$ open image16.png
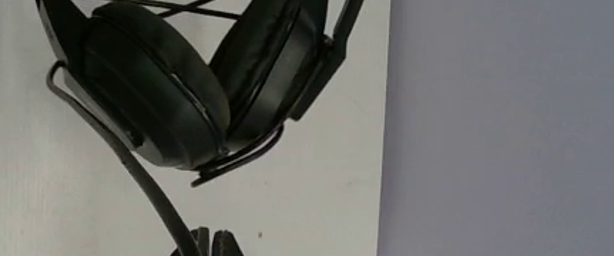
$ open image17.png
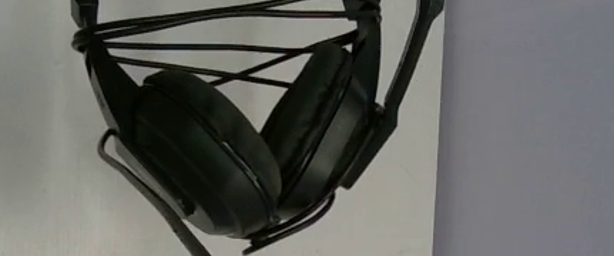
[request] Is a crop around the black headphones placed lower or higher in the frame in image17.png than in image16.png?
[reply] lower
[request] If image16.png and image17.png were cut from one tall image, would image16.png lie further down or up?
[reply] down
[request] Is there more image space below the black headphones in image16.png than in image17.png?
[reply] yes
